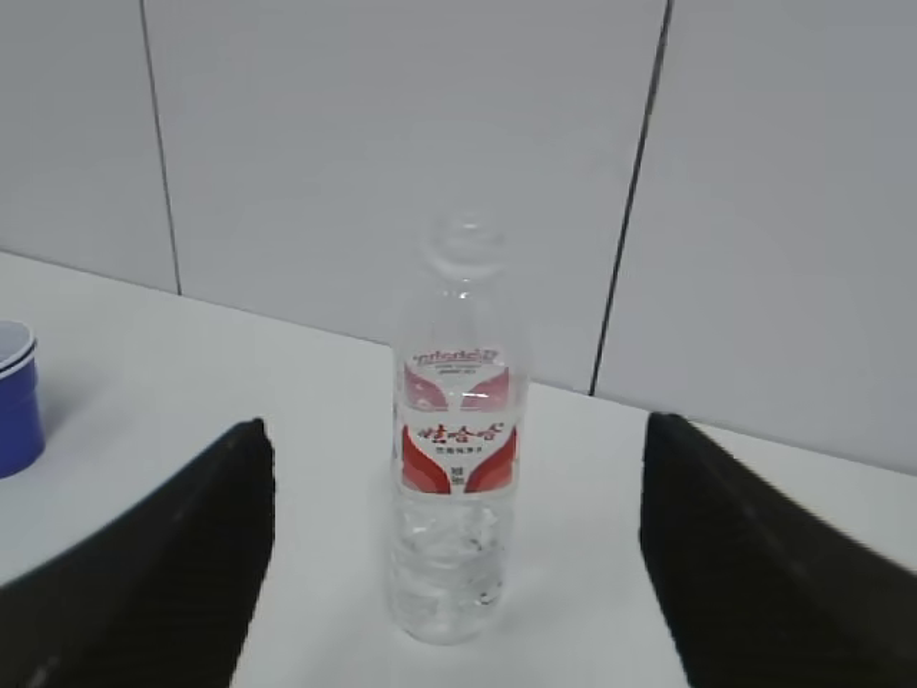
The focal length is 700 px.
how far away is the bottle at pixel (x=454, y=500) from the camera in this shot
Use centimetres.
I'd estimate 31.6 cm.

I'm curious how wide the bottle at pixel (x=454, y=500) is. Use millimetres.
The bottle at pixel (x=454, y=500): about 57 mm.

